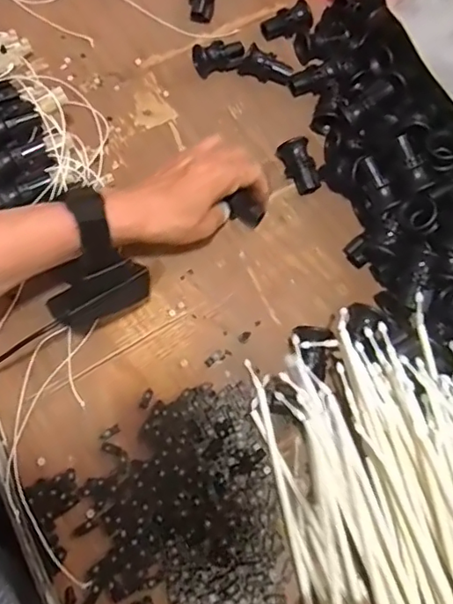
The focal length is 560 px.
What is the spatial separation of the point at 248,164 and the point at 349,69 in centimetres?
15.6

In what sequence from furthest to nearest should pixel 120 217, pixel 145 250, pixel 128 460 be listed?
pixel 145 250 > pixel 128 460 > pixel 120 217

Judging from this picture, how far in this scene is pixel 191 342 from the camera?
1.495 feet

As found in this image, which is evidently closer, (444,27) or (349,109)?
(444,27)

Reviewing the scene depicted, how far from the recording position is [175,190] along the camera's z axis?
0.41 metres

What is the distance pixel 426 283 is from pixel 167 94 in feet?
0.94

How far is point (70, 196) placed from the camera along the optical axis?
0.37 metres

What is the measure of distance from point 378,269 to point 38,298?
0.28 meters

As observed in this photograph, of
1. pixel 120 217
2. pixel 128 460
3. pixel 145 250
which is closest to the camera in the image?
pixel 120 217

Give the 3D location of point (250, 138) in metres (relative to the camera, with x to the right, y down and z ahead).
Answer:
(0.021, -0.151, 0.502)

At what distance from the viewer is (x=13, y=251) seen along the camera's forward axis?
347 millimetres

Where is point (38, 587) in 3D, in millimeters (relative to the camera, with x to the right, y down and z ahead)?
(-126, 187, 396)

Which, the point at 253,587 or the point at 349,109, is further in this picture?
the point at 349,109

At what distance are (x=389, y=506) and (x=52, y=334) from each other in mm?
273

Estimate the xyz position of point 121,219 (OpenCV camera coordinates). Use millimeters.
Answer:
(-73, -58, 383)

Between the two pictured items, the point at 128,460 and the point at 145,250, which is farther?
the point at 145,250

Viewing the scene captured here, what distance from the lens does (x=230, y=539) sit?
0.42 metres

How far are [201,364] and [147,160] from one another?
0.19 m

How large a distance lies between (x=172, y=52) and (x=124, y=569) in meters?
0.44

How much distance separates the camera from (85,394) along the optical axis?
43.8cm

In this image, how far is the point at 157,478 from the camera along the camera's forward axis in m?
0.42

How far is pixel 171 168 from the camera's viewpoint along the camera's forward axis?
1.369ft

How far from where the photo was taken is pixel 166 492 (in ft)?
1.38
